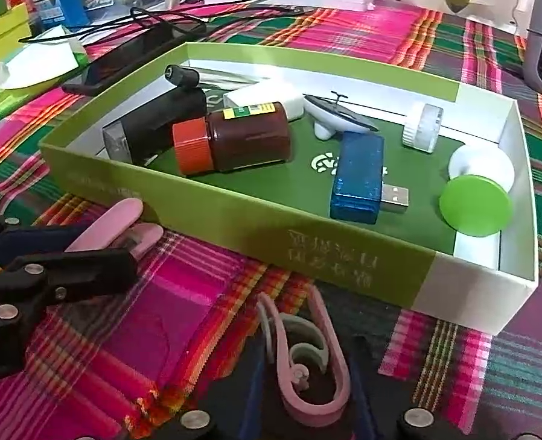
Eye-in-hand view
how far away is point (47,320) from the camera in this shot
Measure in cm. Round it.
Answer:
14 centimetres from the camera.
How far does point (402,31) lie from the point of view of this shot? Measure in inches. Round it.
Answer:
That's 15 inches.
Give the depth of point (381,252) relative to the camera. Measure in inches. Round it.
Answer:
5 inches or so.
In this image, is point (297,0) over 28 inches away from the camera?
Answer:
nope
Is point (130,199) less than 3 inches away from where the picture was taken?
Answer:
nope
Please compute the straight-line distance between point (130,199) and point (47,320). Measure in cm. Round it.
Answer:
About 7 centimetres.
